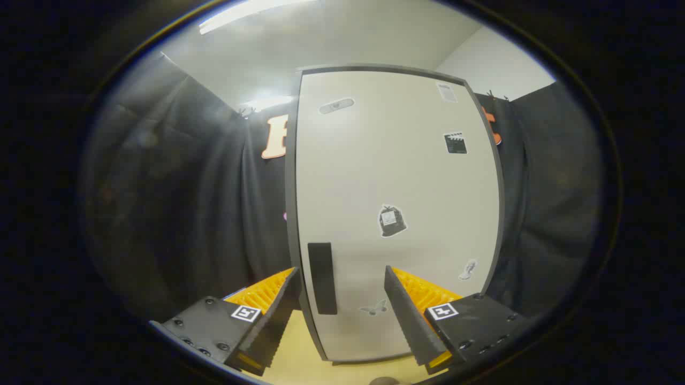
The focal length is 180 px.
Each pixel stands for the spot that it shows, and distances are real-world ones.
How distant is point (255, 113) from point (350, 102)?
1152 mm

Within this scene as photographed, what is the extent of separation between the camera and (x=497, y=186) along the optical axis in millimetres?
219

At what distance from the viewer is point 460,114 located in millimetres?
227

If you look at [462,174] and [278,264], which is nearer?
[462,174]

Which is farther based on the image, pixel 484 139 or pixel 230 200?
pixel 230 200

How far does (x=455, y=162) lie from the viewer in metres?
0.224

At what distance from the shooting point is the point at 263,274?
860 mm

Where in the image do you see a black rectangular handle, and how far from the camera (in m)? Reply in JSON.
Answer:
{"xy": [321, 278], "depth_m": 0.218}

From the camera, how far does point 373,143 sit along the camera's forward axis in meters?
0.229

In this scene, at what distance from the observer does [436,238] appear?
0.721ft

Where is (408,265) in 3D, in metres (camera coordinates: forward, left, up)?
(0.219, -0.086, -0.106)

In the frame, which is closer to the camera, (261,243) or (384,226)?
(384,226)

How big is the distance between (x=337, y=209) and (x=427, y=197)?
124 mm

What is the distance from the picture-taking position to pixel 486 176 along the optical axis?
0.221m

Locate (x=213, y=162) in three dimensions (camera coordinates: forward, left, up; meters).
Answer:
(0.776, 0.772, 0.247)

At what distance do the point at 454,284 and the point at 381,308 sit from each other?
0.411 feet

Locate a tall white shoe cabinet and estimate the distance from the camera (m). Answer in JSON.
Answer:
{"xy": [396, 177], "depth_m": 0.226}

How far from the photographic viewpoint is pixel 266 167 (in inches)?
35.09

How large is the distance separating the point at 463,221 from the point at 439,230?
4.5 cm

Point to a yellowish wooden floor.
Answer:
[299, 359]
